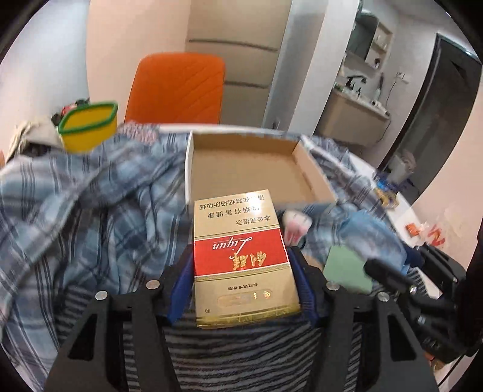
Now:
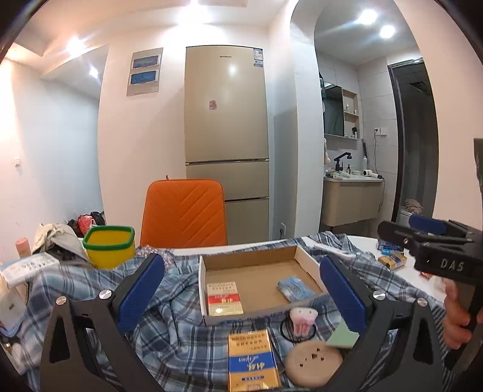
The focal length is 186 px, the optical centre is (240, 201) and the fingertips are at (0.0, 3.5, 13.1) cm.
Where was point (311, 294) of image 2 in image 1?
[302, 200]
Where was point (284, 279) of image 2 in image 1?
[278, 175]
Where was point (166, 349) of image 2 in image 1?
[142, 247]
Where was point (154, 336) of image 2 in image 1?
[129, 230]
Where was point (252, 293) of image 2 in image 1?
[243, 183]
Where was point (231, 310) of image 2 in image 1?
[218, 199]
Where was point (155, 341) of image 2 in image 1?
[130, 236]
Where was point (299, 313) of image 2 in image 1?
[293, 218]
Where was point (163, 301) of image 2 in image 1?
[141, 186]
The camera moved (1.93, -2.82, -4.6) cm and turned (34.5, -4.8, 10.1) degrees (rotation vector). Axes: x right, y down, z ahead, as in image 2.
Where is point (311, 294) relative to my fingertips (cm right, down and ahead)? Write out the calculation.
Match in image 1: (302, 200)
Lens distortion: too large to triangulate
Depth ≈ 28.3 cm
Right of the camera ≈ 12.5 cm
Down from the camera ≈ 16.5 cm
Offset = (right, down, depth) − fingertips = (12.5, 16.5, 28.3) − (0.0, 3.5, 13.1) = (12.5, 13.0, 15.2) cm
Between the fingers? no
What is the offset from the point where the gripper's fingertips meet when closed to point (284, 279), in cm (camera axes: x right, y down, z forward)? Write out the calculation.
Match in image 1: (278, 175)
Lens distortion: too large to triangulate
Depth ≈ 33.8 cm
Right of the camera ≈ 8.7 cm
Down from the camera ≈ 15.6 cm
Offset = (right, down, depth) − fingertips = (8.7, 15.6, 33.8) − (0.0, 3.5, 13.1) = (8.7, 12.1, 20.7) cm
Between the fingers? no
